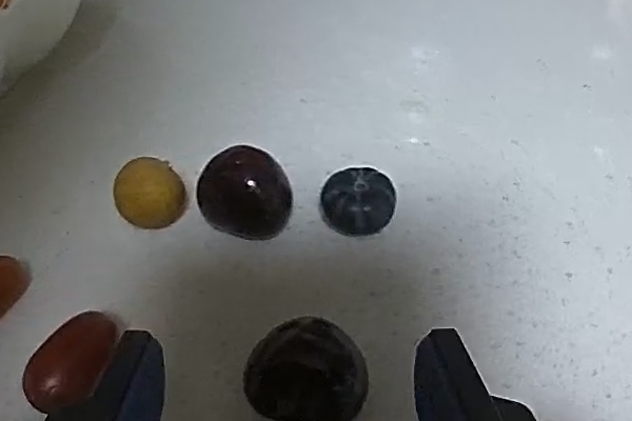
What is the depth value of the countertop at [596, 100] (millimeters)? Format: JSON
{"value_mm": 227}
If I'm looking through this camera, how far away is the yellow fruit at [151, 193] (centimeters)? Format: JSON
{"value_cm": 19.5}
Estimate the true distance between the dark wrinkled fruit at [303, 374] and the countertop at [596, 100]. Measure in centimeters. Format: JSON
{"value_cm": 15.9}
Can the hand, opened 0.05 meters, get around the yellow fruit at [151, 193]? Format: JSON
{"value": true}
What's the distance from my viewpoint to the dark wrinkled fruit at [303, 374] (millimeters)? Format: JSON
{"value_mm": 142}
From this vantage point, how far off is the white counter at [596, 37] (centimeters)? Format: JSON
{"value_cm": 25.5}
